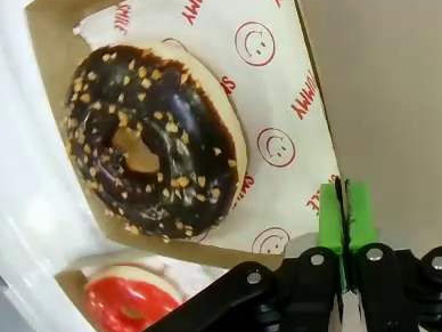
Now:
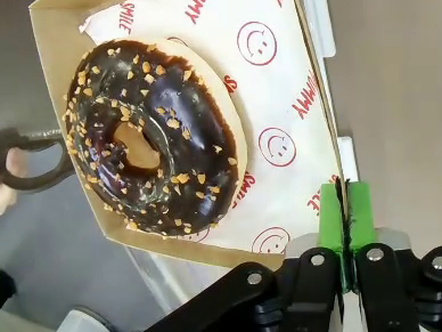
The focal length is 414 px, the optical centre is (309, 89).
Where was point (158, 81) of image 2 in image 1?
moved
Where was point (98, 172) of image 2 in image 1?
moved
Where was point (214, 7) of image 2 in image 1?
moved
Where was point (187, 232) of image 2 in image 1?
moved
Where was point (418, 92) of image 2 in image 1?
[377, 147]
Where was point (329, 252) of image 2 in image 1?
on the gripper
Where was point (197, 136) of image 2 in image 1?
moved
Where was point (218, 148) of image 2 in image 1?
moved
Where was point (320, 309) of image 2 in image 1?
on the gripper
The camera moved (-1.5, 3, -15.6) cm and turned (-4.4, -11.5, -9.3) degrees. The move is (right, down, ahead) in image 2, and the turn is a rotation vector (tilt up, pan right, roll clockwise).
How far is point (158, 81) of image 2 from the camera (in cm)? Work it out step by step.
Match in image 1: it moved, so can't triangulate
Estimated depth ≈ 14.2 cm
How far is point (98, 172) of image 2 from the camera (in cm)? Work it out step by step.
Match in image 1: it moved, so can't triangulate
Estimated depth ≈ 15.6 cm
